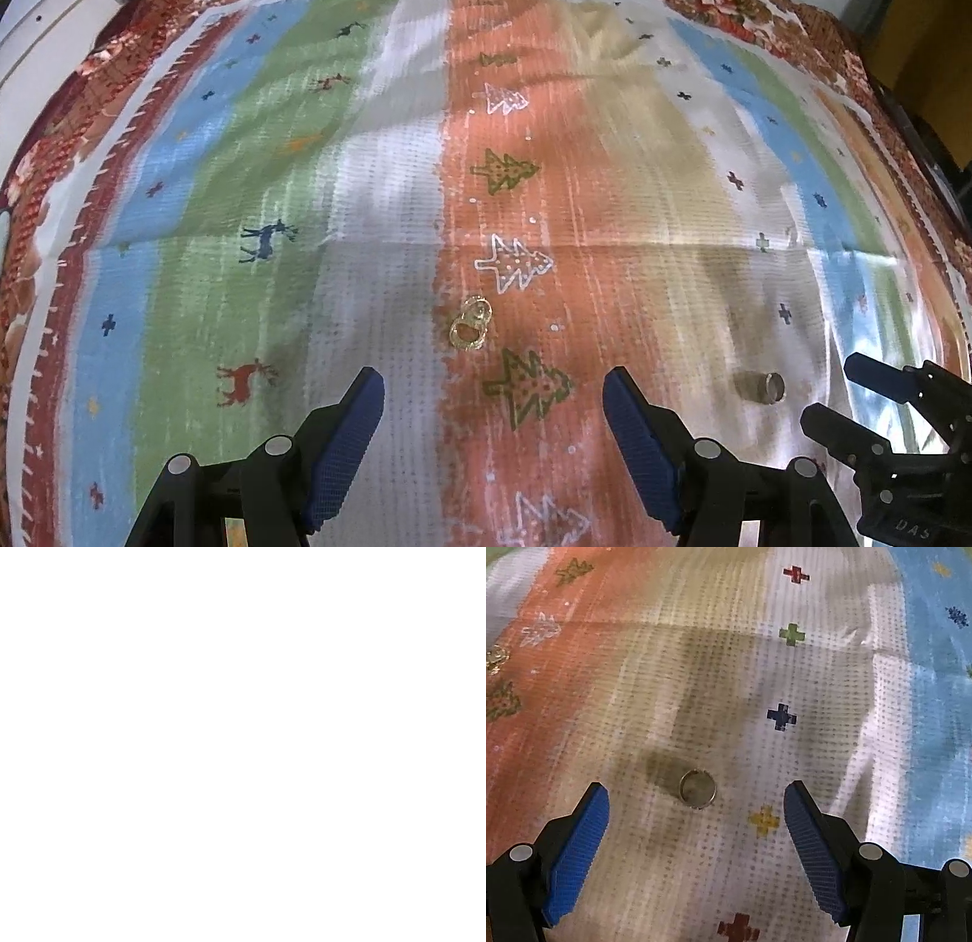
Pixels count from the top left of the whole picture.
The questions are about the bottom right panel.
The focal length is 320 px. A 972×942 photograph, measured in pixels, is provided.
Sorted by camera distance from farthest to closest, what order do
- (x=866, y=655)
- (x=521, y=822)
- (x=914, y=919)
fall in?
(x=866, y=655) → (x=521, y=822) → (x=914, y=919)

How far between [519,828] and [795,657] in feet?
0.643

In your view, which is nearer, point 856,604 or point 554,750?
point 554,750

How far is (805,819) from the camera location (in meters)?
0.104

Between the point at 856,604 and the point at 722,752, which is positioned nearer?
the point at 722,752

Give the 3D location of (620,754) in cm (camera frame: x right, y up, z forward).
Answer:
(-6.0, -0.6, 17.4)

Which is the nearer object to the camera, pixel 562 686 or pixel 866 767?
pixel 866 767

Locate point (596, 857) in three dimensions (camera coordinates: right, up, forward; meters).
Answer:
(-0.068, -0.062, 0.154)

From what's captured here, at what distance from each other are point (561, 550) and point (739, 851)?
0.993 ft

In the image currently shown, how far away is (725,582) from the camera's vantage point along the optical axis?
8.32 inches

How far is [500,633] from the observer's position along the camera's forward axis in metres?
0.209

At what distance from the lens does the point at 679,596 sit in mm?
209

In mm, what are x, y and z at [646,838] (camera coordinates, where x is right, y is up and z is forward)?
(-41, -49, 158)

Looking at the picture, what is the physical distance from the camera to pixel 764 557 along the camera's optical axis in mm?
221

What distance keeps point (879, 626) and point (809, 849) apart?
166mm

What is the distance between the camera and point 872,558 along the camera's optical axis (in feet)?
0.710

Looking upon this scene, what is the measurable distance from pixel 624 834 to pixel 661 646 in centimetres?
11.7

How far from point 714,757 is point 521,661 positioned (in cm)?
16.2

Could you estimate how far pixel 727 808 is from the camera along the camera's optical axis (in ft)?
0.534

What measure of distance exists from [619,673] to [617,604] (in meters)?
0.063

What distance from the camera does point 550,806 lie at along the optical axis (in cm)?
16.3

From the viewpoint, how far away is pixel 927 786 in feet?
0.531

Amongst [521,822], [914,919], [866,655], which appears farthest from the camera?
[866,655]
